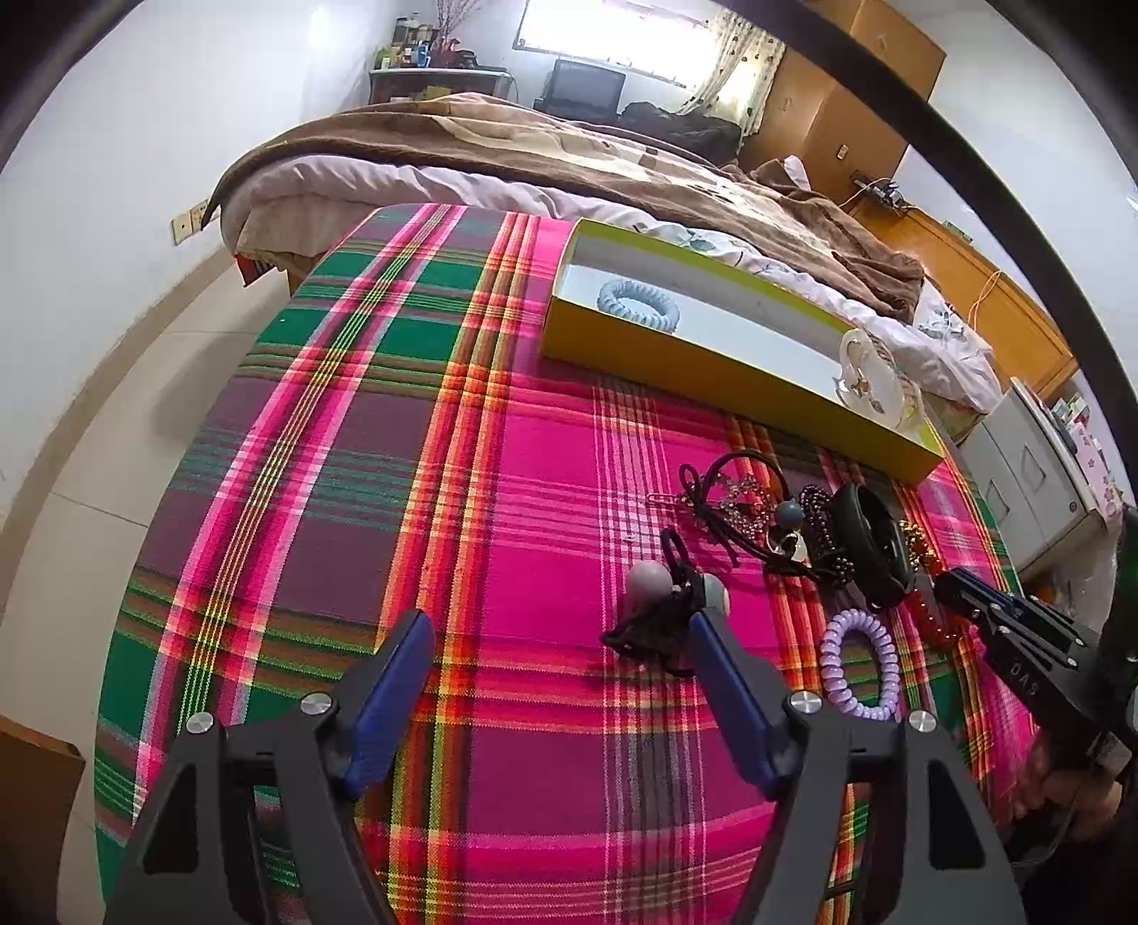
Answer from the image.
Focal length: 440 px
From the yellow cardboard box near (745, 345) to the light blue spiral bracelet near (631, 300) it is 8.5 cm.
